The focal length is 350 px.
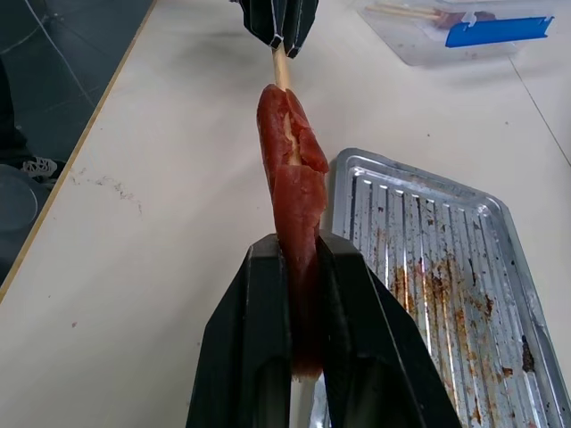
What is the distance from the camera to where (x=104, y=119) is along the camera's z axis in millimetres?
234

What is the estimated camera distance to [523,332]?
0.219m

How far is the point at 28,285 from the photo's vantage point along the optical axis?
0.165 metres

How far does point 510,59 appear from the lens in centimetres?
43.1

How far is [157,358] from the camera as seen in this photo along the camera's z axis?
0.165 m

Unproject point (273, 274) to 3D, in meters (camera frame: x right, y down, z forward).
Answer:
(-0.002, 0.012, 0.071)

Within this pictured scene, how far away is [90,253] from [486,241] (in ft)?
0.858

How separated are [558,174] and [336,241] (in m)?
0.345

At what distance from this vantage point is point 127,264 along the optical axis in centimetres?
18.4

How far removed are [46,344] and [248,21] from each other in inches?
6.66

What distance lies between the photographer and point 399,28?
0.406 metres

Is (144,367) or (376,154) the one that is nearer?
(144,367)

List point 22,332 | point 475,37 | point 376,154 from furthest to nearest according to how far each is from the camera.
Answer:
point 475,37
point 376,154
point 22,332

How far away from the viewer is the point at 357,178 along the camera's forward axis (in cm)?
25.3

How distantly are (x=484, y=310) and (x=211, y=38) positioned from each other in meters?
0.304

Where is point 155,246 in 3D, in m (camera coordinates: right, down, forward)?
(-0.069, 0.018, 0.194)

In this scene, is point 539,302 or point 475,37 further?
point 475,37

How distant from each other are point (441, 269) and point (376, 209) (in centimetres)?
5.9

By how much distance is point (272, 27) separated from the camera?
0.142 m

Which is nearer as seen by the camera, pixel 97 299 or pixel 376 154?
pixel 97 299

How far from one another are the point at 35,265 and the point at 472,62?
0.460 m

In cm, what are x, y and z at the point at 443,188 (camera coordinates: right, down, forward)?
(12.6, -2.0, 27.2)

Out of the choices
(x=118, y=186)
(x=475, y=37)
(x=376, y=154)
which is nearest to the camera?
(x=118, y=186)
